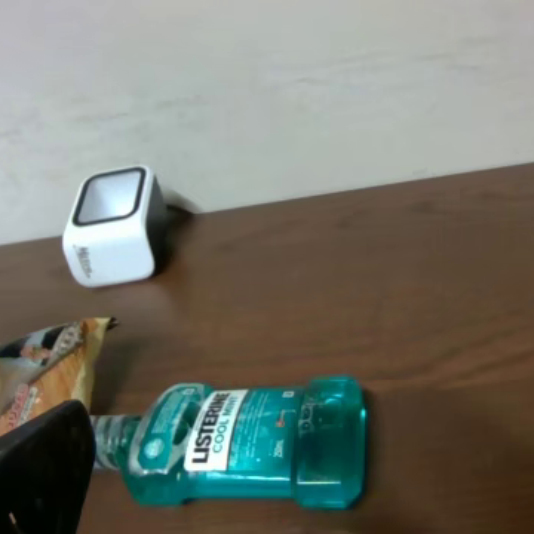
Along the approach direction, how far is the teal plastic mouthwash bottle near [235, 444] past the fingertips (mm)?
Roughly 119 mm.

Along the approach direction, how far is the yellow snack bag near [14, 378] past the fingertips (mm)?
Roughly 169 mm.

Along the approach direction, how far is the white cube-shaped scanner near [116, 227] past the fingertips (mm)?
Roughly 370 mm.

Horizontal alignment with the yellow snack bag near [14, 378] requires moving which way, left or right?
The yellow snack bag near [14, 378]? left.

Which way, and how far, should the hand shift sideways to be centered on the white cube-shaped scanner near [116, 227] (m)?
0.208 m left to line up with the white cube-shaped scanner near [116, 227].

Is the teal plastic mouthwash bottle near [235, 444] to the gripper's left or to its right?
Left.

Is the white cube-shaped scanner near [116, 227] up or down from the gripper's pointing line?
In the gripper's frame, the vertical direction toward the white cube-shaped scanner near [116, 227] is down.

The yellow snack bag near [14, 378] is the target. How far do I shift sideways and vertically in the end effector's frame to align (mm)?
In the gripper frame, pointing the fingers straight at the yellow snack bag near [14, 378] calls for a shift of 196 mm left and 118 mm down.

